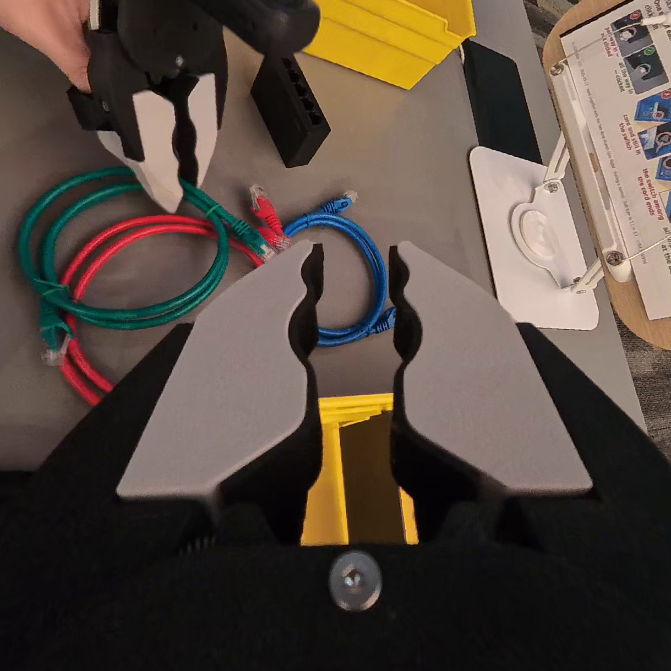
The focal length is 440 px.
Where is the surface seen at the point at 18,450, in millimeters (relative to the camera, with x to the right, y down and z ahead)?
(-173, 59, 270)

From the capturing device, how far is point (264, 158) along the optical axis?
378 mm

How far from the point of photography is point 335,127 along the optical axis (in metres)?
0.419

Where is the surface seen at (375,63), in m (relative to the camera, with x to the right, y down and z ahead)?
(0.044, -0.293, 0.433)

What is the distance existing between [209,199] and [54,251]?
0.103m

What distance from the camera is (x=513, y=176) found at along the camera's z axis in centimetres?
52.0

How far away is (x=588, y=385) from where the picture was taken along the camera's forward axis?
79 mm

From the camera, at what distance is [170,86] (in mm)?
273

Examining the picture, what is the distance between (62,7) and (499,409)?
0.966 ft

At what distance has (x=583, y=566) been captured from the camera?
5.8cm

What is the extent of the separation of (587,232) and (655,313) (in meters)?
0.298

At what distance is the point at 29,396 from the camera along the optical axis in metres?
0.276

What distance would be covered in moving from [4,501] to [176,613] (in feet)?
0.816

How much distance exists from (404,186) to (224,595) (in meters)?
0.438

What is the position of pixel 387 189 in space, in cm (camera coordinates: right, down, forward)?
(5.5, -15.2, 43.1)

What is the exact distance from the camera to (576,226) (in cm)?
55.6

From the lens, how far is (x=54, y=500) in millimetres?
69
